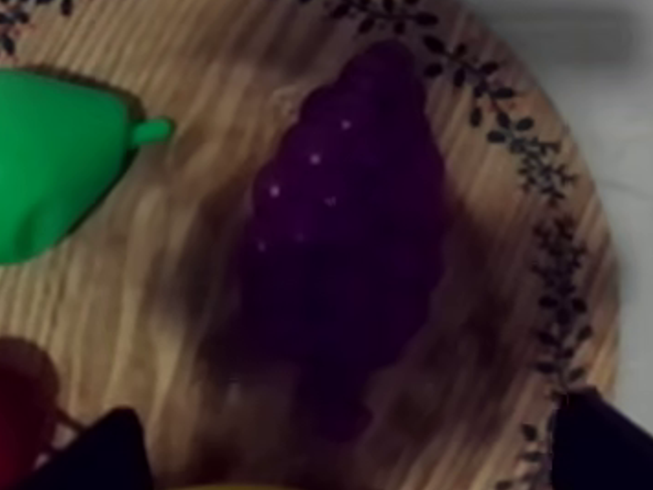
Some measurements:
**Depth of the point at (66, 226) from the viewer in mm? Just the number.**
228

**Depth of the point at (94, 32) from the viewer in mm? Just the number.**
246

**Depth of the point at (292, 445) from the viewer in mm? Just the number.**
255

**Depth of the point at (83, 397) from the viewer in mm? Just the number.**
253

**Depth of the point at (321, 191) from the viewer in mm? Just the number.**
210

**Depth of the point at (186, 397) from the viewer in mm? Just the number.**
254

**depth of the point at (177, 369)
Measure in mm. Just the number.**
254

